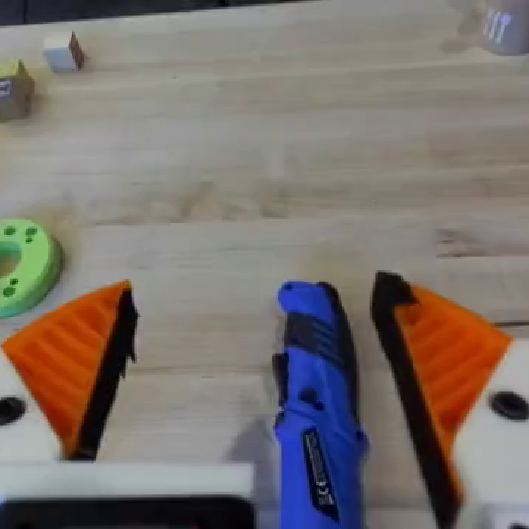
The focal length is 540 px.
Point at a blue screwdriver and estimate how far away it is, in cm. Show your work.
Location: (318, 390)
Opposite edges: (278, 404), (357, 404)
Span in pixels = 357 - 278 = 79 px
Real span ≈ 5.0 cm
Depth = focal length · real span / span in pixels = 540 · 5.0 / 79 = 34.2 cm
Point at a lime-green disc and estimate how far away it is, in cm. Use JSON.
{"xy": [2, 268], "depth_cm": 45.5}
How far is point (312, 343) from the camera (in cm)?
35.8
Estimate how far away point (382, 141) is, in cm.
49.3
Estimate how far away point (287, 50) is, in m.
0.577
